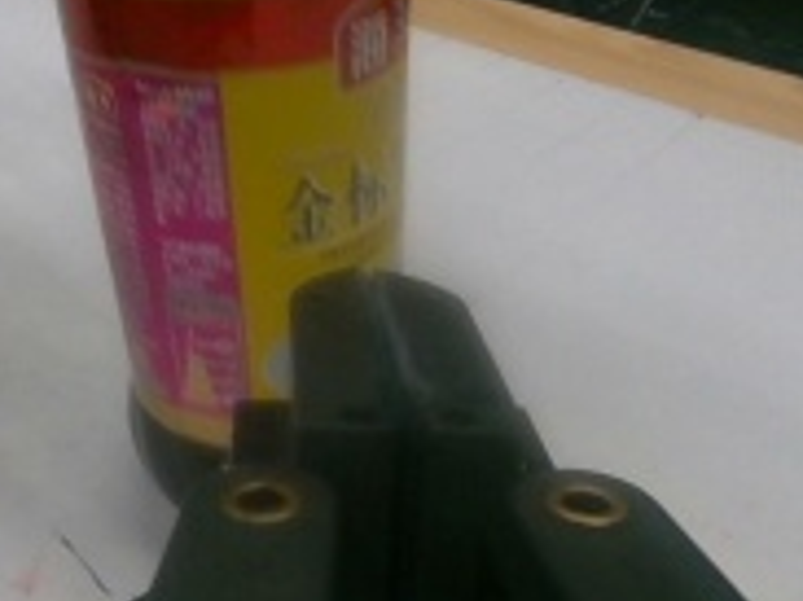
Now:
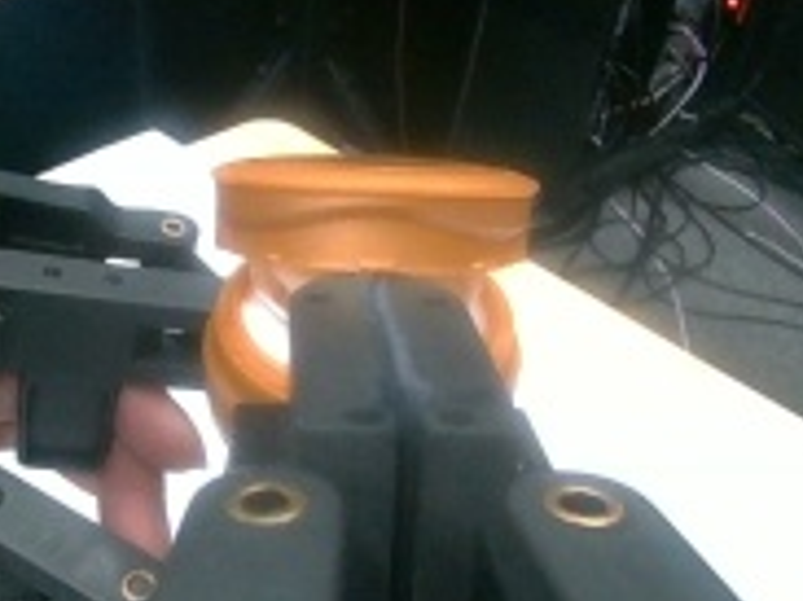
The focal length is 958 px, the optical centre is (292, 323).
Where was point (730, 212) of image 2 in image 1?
hidden
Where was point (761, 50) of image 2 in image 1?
out of view
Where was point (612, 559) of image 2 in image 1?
on the gripper
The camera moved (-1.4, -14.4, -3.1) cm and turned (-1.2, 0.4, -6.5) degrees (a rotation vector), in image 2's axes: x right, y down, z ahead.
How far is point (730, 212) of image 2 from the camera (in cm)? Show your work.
Same point in image 1: hidden, so can't triangulate
Estimated depth ≈ 182.8 cm
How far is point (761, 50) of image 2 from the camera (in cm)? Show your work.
Same point in image 1: out of view, so can't triangulate
Estimated depth ≈ 184.9 cm
